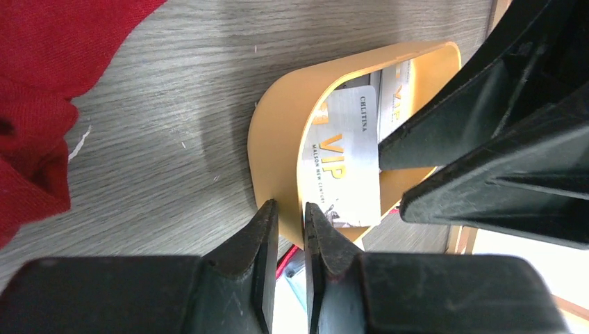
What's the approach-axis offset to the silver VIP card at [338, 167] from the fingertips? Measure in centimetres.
2.2
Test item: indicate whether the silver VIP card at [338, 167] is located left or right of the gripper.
right
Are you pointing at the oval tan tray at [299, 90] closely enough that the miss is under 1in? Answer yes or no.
no
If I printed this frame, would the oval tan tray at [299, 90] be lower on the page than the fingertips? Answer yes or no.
no
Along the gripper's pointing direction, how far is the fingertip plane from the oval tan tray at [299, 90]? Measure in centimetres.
3.0
